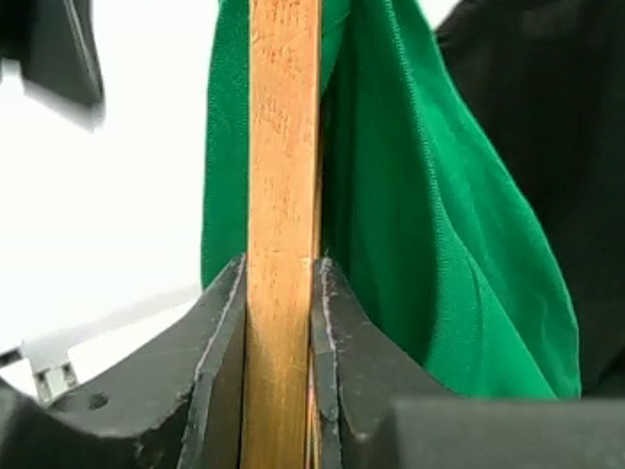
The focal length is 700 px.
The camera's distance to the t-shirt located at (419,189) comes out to 15cm.
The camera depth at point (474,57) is 57cm.
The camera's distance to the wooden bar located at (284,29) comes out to 10cm.
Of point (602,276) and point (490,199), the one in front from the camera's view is point (490,199).
